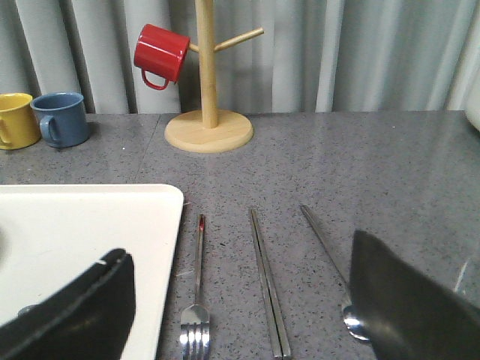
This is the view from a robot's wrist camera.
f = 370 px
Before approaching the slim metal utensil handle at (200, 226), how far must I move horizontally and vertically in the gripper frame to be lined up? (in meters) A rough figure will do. 0.05 m left and 0.14 m down
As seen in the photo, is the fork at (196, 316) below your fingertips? yes
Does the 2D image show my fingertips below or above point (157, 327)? above
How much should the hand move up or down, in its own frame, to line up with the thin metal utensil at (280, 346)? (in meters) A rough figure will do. 0.17 m down
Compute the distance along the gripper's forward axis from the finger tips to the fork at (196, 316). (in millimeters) roughly 159 mm
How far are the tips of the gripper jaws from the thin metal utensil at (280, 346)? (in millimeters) roughly 215 mm
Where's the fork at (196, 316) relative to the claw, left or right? left
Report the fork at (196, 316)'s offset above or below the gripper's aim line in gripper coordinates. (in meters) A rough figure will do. 0.16 m down
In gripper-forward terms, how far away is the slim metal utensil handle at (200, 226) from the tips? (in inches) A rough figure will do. roughly 11 in
